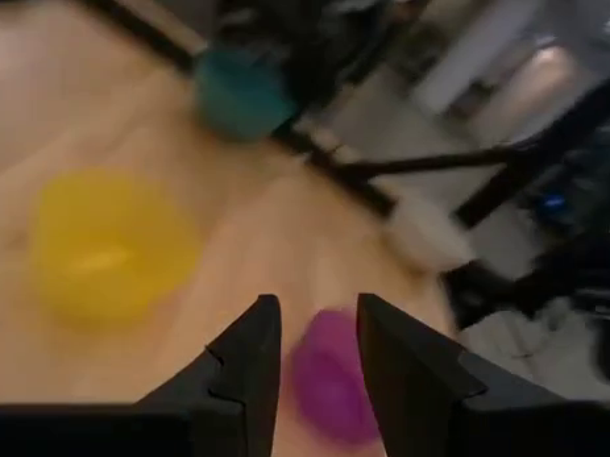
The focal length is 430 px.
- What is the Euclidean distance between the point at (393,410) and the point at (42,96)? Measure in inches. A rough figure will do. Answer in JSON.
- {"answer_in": 19}
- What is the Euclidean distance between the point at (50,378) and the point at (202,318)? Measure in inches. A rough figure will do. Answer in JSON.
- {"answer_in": 5}
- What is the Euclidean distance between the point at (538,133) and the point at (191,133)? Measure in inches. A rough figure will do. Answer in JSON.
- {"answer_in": 21}
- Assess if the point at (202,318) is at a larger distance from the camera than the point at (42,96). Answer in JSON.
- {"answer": false}
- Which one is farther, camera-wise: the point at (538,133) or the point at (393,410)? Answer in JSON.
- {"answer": "point at (538,133)"}
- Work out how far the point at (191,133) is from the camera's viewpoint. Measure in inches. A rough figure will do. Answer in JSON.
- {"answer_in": 22}
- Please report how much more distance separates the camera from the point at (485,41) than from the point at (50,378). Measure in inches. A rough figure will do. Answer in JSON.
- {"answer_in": 169}
